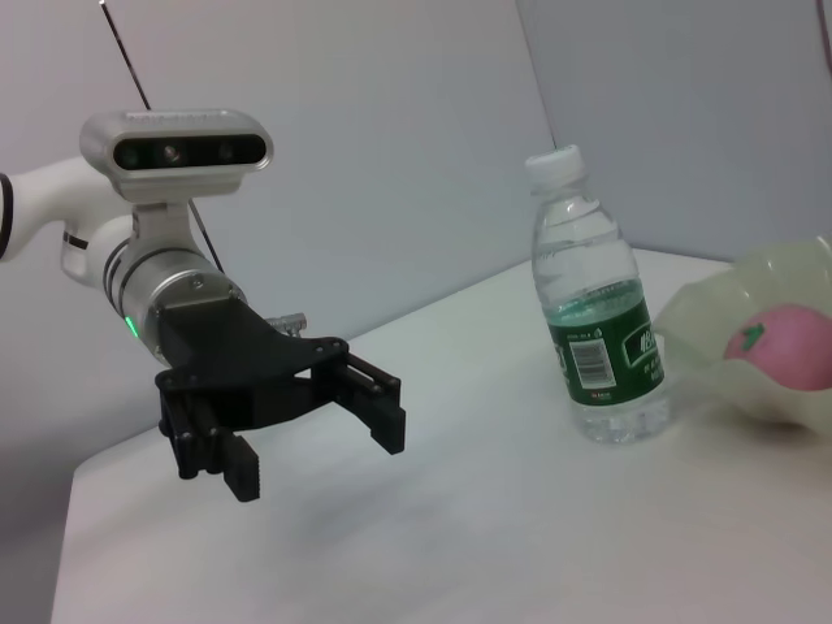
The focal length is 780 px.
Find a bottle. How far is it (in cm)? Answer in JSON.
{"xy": [585, 267], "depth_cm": 44.6}
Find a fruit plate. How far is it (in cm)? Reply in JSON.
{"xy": [711, 308], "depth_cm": 51.7}
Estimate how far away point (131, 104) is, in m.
0.75
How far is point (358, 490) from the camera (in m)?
0.54
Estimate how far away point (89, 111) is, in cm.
73.8
